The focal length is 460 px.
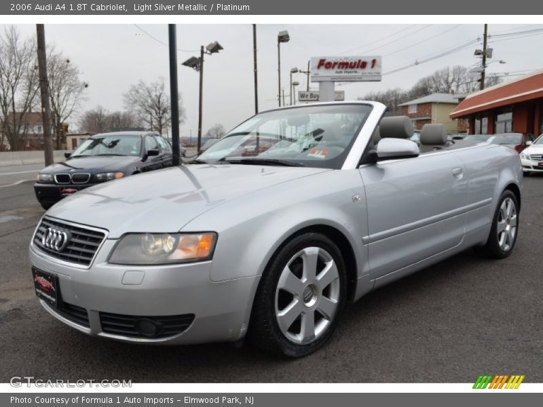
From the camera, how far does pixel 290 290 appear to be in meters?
2.46

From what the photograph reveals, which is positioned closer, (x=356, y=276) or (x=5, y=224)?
(x=356, y=276)

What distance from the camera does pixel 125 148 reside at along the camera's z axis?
8484mm

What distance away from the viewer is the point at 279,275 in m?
2.38

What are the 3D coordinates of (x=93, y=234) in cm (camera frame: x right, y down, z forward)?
(-90, 16, 231)

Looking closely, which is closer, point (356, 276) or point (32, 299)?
point (356, 276)

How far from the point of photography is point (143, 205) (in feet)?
7.95

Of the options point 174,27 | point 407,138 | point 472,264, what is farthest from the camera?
point 174,27

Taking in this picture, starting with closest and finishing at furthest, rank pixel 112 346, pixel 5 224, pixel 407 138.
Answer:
1. pixel 112 346
2. pixel 407 138
3. pixel 5 224

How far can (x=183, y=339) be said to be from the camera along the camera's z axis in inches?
87.4

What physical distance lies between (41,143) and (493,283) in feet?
231

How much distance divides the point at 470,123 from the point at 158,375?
127 ft

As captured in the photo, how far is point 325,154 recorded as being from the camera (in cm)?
306

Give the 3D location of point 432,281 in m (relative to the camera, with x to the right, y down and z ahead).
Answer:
(1.39, 0.68, 3.95)

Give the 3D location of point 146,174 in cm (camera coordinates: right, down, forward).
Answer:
(-93, -21, 337)

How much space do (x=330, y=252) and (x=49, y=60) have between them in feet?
166

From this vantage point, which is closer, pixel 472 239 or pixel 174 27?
pixel 472 239

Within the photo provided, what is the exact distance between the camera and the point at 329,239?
2709 millimetres

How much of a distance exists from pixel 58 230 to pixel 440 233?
2.67 meters

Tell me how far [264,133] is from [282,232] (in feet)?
5.03

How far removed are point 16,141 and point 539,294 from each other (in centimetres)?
5655

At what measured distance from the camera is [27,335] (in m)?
2.93

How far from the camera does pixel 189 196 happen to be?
8.16ft
